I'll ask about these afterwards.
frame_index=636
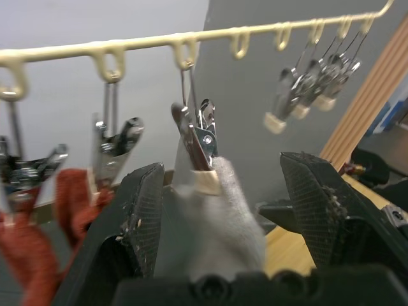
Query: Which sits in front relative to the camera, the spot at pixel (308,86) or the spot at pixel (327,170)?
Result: the spot at pixel (327,170)
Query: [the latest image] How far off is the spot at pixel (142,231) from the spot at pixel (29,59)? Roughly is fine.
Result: 11 cm
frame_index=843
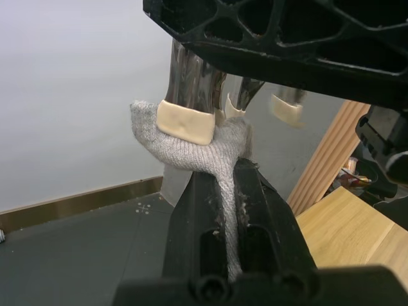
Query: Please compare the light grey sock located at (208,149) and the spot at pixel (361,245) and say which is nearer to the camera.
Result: the light grey sock located at (208,149)
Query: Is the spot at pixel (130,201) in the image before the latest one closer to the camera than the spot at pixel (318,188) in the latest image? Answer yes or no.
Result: yes
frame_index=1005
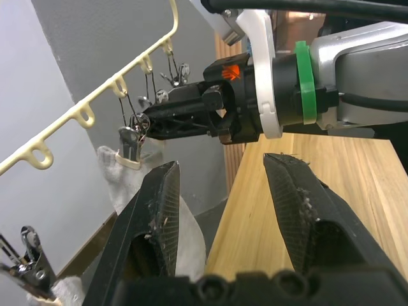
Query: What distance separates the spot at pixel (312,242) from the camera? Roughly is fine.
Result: 7 cm
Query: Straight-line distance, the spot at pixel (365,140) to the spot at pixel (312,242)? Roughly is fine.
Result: 54 cm
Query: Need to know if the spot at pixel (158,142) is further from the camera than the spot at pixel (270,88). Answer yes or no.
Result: yes
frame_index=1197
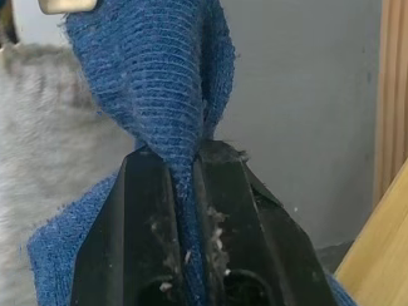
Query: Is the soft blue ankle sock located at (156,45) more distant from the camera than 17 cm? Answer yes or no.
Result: no
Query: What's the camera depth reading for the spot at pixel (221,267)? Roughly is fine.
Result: 7 cm
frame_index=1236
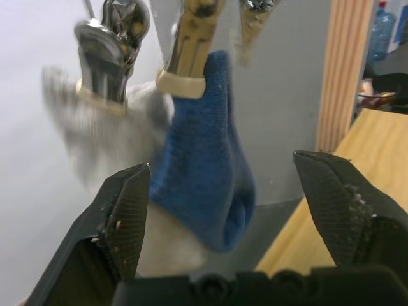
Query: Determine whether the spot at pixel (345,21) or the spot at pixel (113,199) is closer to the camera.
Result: the spot at pixel (113,199)
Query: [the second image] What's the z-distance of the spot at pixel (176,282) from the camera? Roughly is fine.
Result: 5 cm
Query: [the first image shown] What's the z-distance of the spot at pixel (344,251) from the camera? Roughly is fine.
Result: 7 cm
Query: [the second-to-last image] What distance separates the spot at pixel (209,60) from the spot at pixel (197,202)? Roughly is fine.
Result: 4 cm
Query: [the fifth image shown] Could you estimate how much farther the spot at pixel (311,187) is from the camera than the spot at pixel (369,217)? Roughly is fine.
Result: 3 cm
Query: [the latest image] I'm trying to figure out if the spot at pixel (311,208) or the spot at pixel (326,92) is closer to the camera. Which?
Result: the spot at pixel (311,208)
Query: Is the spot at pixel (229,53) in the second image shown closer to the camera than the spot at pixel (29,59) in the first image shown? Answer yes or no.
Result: yes
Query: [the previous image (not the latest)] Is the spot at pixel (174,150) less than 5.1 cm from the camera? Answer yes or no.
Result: no
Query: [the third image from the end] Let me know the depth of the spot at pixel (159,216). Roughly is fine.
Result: 7 cm
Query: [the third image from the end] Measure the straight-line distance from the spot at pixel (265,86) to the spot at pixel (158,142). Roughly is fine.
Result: 9 cm
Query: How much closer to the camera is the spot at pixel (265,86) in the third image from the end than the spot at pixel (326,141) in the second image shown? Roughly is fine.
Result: 21 cm
